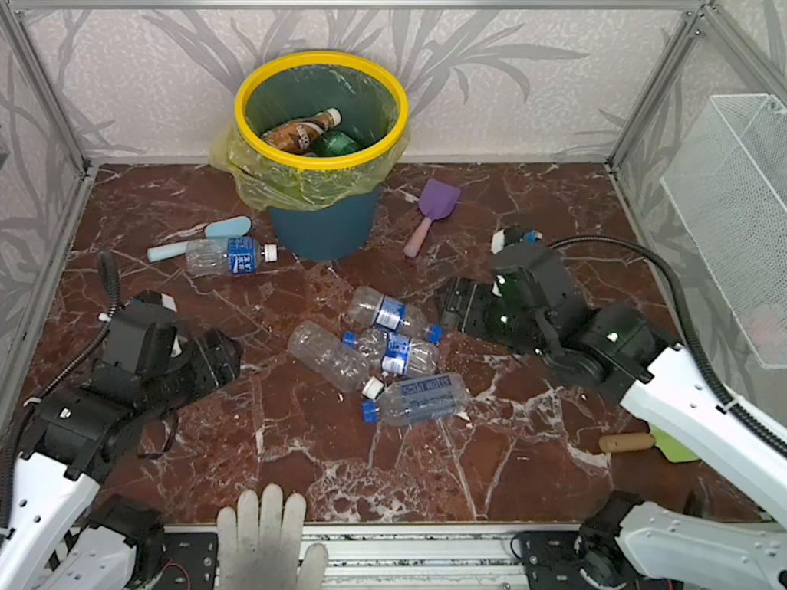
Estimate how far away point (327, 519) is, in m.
0.791
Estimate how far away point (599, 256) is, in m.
1.086
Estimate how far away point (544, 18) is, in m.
1.037
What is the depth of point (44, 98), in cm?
110.5
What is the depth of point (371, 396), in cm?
87.2
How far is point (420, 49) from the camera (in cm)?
108.6
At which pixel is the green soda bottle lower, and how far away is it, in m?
(327, 144), 1.031 m
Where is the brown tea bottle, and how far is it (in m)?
(291, 137), 0.978 m
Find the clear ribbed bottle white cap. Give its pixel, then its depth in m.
(346, 365), 0.877 m
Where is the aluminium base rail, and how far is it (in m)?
(178, 563), 0.744 m
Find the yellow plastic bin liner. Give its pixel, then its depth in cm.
(274, 188), 88.1 cm
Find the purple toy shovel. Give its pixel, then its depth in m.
(439, 199), 1.167 m
